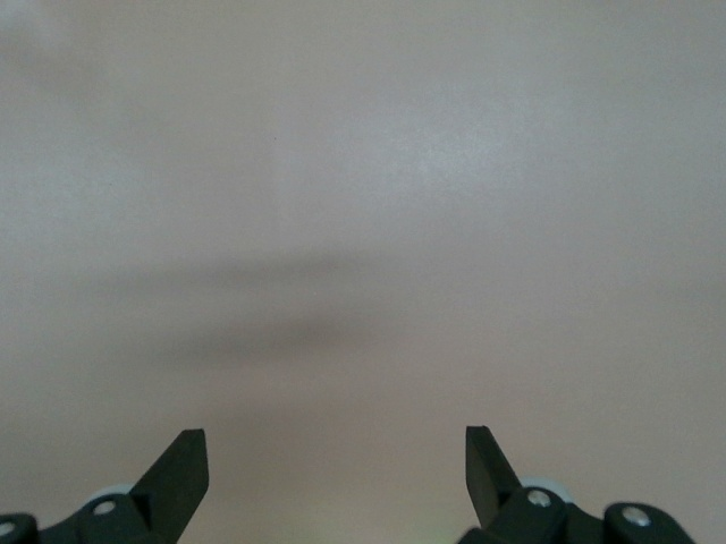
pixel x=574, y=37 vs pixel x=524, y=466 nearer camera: Pixel x=574, y=37
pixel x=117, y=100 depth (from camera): 58.1 cm
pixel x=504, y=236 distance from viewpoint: 60.7 cm
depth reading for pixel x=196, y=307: 62.9 cm
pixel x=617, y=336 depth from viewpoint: 62.9 cm
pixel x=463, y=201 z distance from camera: 59.9 cm
